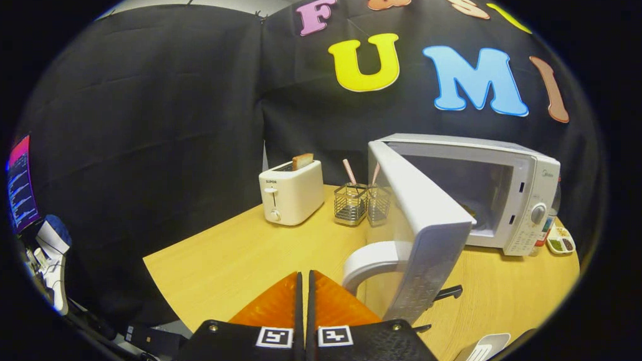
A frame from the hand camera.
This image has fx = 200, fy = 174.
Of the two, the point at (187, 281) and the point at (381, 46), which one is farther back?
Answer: the point at (381, 46)
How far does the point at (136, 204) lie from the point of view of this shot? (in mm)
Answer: approx. 534 millimeters
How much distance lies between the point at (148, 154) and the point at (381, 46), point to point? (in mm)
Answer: approx. 1017 millimeters
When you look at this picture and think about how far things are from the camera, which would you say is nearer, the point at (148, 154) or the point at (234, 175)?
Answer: the point at (148, 154)
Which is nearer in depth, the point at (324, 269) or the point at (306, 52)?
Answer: the point at (324, 269)
